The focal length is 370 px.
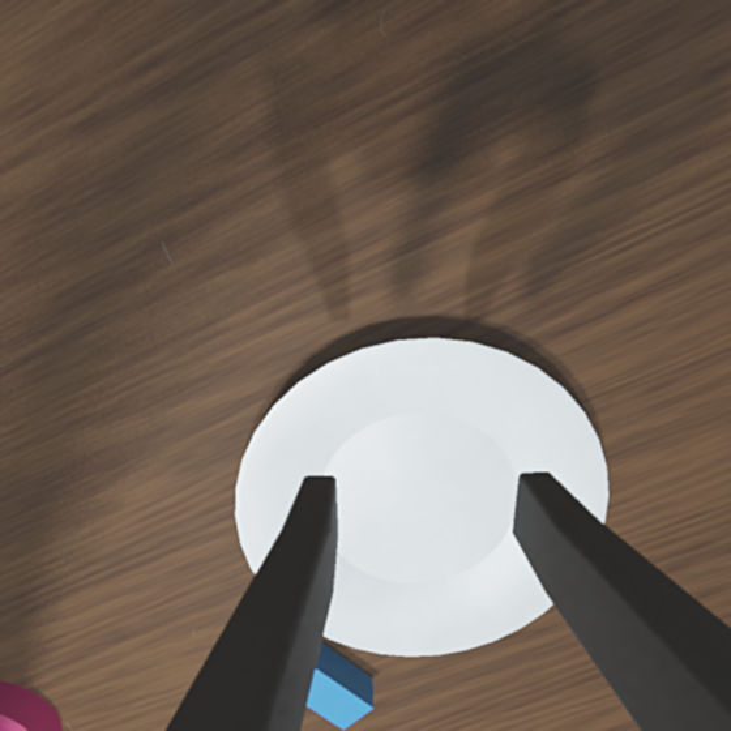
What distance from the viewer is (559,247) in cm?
18.5

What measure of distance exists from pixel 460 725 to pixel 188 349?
1.122ft

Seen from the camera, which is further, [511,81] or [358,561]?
[358,561]

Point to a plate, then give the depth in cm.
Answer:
(422,487), 21.9 cm

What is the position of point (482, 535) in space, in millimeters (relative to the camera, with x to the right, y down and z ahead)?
(73, 106, 229)

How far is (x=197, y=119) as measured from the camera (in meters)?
0.169

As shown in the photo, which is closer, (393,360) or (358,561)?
(393,360)

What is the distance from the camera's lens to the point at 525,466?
0.698 ft

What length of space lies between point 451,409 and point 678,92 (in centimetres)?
18.0

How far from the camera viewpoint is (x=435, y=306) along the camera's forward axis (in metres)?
0.193

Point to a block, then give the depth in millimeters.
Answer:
(340, 689), 246 millimeters

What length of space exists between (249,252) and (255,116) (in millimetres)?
60

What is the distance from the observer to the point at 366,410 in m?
0.201

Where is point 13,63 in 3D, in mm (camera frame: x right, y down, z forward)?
(-156, -134, 163)

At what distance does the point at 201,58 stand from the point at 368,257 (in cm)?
11.2

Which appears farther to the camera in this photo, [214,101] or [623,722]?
[623,722]

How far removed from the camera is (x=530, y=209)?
0.591 feet

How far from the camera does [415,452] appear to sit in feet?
0.698

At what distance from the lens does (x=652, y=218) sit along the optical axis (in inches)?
7.15
